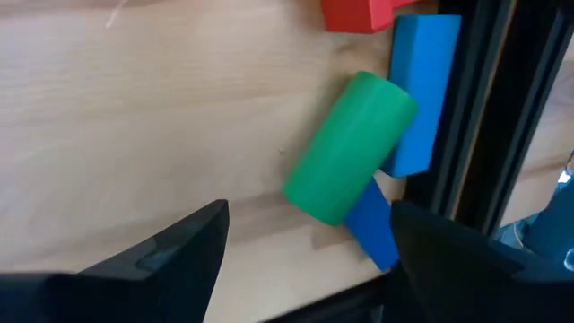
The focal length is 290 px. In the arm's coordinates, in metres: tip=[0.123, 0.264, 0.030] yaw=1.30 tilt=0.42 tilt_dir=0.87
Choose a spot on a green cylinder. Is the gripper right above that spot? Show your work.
Green cylinder: pixel (349, 147)
Spot straight below the gripper: (291, 179)
Gap right in the picture ~ 0.022 m
Gap up in the picture ~ 0.015 m
Picture right, in the arm's axes = (cos(yaw), sin(yaw)) = (cos(1.30), sin(1.30)) = (0.267, 0.964)
Picture up, in the arm's axes = (-sin(yaw), cos(yaw)) = (-0.964, 0.267)
Move = gap right * picture right + gap up * picture up = 0.022 * (0.267, 0.964) + 0.015 * (-0.964, 0.267) = (-0.009, 0.025) m
New position = tip + move = (0.123, 0.264) + (-0.009, 0.025) = (0.114, 0.289) m
Distance to move = sqrt((-0.009)**2 + 0.025**2) = 0.027 m
Lined up (within 0.02 m)? 0.027 >= 0.02, so no
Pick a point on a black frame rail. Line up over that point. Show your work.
Black frame rail: pixel (487, 117)
Spot straight below the gripper: (291, 179)
Gap right in the picture ~ 0.129 m
Gap up in the picture ~ 0.007 m
Picture right, in the arm's axes = (cos(yaw), sin(yaw)) = (cos(1.30), sin(1.30)) = (0.267, 0.964)
Picture up, in the arm's axes = (-sin(yaw), cos(yaw)) = (-0.964, 0.267)
Move = gap right * picture right + gap up * picture up = 0.129 * (0.267, 0.964) + 0.007 * (-0.964, 0.267) = (0.028, 0.126) m
New position = tip + move = (0.123, 0.264) + (0.028, 0.126) = (0.151, 0.390) m
Distance to move = sqrt(0.028**2 + 0.126**2) = 0.129 m
Lined up before moving (within 0.02 m)? 0.129 >= 0.02, so no
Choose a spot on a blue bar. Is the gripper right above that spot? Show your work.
Blue bar: pixel (421, 91)
Spot straight below the gripper: (291, 179)
Gap right in the picture ~ 0.065 m
Gap up in the picture ~ 0.031 m
Picture right, in the arm's axes = (cos(yaw), sin(yaw)) = (cos(1.30), sin(1.30)) = (0.267, 0.964)
Picture up, in the arm's axes = (-sin(yaw), cos(yaw)) = (-0.964, 0.267)
Move = gap right * picture right + gap up * picture up = 0.065 * (0.267, 0.964) + 0.031 * (-0.964, 0.267) = (-0.013, 0.071) m
New position = tip + move = (0.123, 0.264) + (-0.013, 0.071) = (0.110, 0.335) m
Distance to move = sqrt((-0.013)**2 + 0.071**2) = 0.072 m
Lined up (within 0.02 m)? 0.072 >= 0.02, so no
